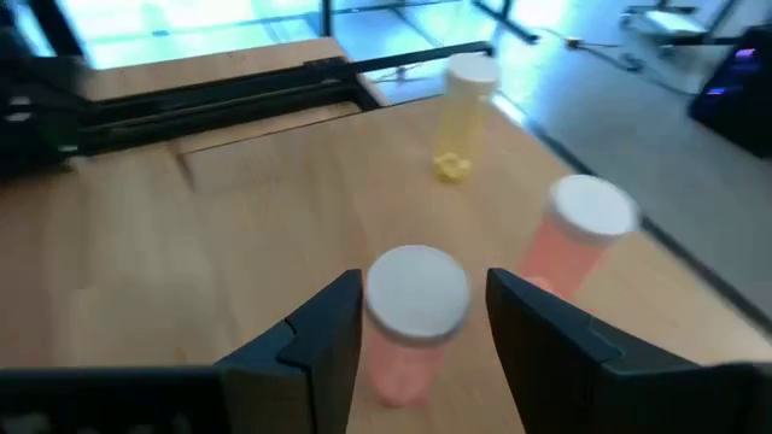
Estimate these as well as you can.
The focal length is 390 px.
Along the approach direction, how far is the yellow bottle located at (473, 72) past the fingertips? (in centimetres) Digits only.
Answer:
8.6
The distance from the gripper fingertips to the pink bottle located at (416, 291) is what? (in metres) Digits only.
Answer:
0.014
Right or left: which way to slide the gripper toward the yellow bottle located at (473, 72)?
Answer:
right
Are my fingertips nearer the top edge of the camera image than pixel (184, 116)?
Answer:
no
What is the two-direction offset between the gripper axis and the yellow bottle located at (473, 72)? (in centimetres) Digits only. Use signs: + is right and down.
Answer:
(2.4, -5.5)
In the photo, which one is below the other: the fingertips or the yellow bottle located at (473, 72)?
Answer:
the fingertips
